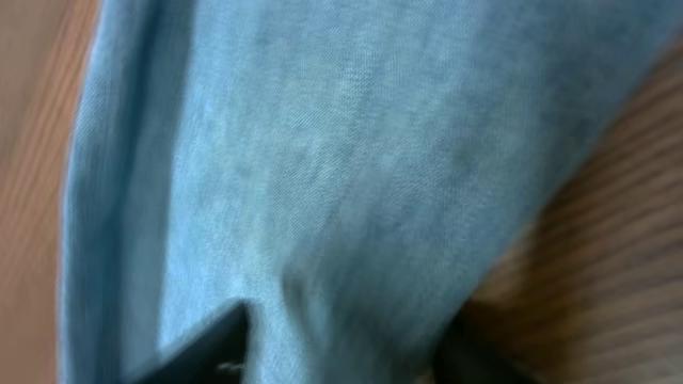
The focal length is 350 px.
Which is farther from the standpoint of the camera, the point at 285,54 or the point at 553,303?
the point at 285,54

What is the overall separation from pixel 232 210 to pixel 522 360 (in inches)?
3.88

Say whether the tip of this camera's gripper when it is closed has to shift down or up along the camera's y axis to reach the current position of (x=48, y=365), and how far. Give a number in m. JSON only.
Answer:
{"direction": "down", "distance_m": 0.084}

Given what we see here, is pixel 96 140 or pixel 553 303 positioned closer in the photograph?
pixel 553 303

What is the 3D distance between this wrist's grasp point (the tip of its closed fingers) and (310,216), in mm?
30

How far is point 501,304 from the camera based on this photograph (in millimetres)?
87

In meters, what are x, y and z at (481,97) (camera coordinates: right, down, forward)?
(0.033, -0.021, 0.079)

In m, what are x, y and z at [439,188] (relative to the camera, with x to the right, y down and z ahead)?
(0.025, -0.001, 0.085)

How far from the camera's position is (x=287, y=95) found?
105 mm

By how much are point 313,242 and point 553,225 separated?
63 millimetres

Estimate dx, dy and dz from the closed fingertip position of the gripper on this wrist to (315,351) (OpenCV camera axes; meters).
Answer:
(-0.007, 0.016, 0.014)

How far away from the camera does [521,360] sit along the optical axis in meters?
0.087

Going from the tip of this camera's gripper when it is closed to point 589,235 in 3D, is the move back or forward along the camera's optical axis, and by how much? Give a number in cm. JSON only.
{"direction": "back", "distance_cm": 1.8}

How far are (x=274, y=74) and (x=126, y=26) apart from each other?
71 millimetres

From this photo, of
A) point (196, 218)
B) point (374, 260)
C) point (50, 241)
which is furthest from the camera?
point (50, 241)

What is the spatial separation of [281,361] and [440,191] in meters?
0.078

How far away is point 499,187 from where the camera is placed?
0.080 m

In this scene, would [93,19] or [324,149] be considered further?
[93,19]

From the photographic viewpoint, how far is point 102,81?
0.138 metres

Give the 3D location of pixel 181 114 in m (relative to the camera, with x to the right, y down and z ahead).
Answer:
(-0.059, -0.029, 0.131)

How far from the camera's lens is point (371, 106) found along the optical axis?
0.091 m

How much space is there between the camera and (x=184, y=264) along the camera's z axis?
0.141 m

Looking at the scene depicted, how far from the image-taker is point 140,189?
0.492 feet

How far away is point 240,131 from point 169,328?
10.0cm

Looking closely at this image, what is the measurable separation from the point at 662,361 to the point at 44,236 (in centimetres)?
28.4

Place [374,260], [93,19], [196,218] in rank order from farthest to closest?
1. [93,19]
2. [196,218]
3. [374,260]

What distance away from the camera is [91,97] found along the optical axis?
142 millimetres
